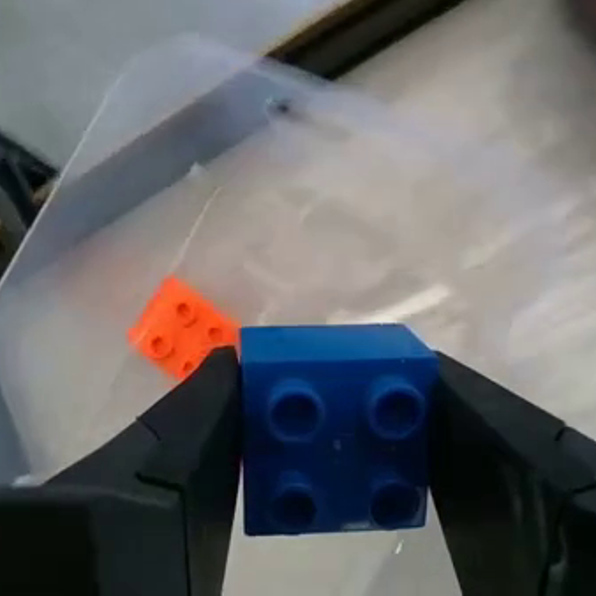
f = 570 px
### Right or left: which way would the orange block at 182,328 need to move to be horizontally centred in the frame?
right

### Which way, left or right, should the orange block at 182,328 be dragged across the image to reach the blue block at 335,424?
right

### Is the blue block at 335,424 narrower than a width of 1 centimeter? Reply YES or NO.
NO

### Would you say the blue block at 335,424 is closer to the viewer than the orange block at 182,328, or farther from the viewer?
closer

